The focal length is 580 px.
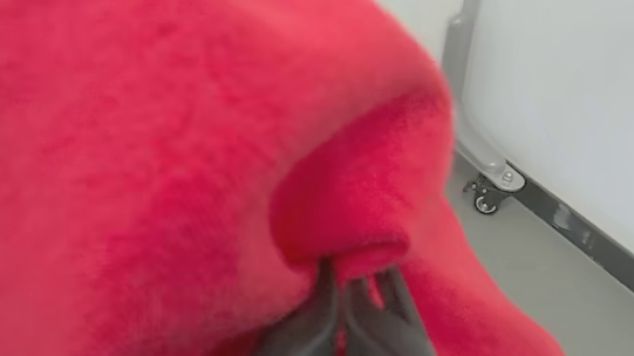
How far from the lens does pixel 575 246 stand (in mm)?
821

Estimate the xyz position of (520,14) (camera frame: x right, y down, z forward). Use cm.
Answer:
(27.9, -22.3, 80.5)

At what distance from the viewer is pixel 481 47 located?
0.890m

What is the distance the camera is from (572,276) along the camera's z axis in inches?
30.46

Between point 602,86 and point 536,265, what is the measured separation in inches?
9.79

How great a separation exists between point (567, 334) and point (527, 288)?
0.079 metres

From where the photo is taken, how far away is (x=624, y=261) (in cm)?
75.8

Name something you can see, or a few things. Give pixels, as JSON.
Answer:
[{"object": "clothing", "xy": [89, 151]}]

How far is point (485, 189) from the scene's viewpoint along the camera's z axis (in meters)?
0.854

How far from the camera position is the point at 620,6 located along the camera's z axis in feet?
2.211

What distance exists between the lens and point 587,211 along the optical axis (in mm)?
793

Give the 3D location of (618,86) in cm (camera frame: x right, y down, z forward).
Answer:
(36.2, -11.0, 70.2)

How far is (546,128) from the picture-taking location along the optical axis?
81.9cm
